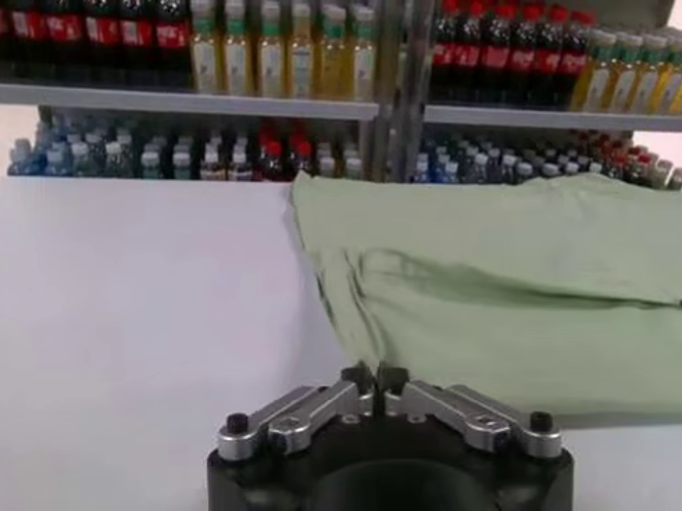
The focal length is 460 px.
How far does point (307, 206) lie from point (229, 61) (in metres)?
0.772

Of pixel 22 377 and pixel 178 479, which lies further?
pixel 22 377

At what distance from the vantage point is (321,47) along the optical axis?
1.053 metres

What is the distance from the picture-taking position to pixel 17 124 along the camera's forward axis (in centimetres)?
149.9

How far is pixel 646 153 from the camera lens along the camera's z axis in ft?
4.695

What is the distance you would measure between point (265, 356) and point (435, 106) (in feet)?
3.321

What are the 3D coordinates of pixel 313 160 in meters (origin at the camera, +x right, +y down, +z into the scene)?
(-0.073, -0.250, 1.215)

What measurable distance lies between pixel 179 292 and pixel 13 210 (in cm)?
18.1

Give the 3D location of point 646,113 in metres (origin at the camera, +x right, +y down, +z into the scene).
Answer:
(0.832, -0.387, 1.234)

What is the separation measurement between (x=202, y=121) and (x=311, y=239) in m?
1.077

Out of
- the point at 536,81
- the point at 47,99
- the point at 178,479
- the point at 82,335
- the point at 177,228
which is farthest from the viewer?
the point at 536,81

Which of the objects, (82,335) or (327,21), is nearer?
(82,335)

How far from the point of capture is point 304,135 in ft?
4.282

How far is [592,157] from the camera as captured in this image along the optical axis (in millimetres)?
1366

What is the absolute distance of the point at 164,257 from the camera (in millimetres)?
319

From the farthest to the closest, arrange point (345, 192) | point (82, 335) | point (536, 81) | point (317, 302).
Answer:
point (536, 81)
point (345, 192)
point (317, 302)
point (82, 335)

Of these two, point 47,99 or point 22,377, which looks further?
point 47,99

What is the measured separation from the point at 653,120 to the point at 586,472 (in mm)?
1337

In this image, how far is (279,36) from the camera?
1.031m

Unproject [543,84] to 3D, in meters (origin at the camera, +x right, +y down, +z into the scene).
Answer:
(0.518, -0.437, 1.165)

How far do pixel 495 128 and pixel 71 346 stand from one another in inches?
55.59

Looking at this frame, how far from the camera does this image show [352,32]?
1058 millimetres

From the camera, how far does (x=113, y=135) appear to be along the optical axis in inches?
46.72
